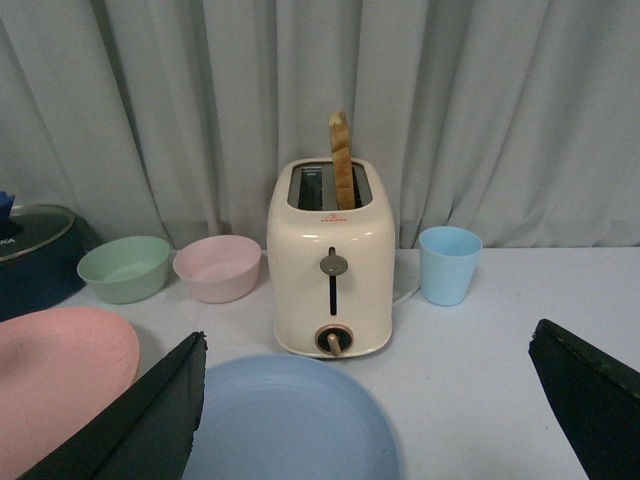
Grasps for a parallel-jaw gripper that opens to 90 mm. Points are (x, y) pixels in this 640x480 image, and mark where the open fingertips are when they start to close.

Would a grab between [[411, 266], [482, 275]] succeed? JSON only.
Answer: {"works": true}

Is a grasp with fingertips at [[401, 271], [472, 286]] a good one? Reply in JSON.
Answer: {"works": false, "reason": "slips"}

